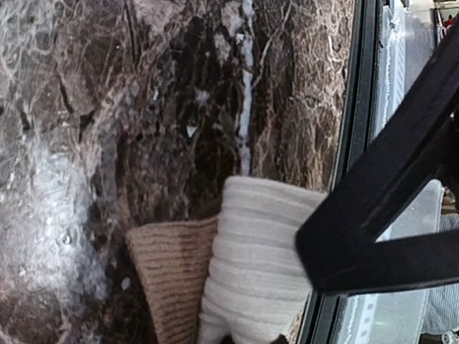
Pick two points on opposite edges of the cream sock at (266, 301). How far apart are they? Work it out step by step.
Actual span ≈ 2.6 cm
Endpoints: (204, 288), (300, 309)
Apparent span = √((300 - 204)² + (309 - 288)²) = 98 px
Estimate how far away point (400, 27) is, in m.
0.301
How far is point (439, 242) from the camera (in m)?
0.062
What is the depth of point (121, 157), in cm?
8.1
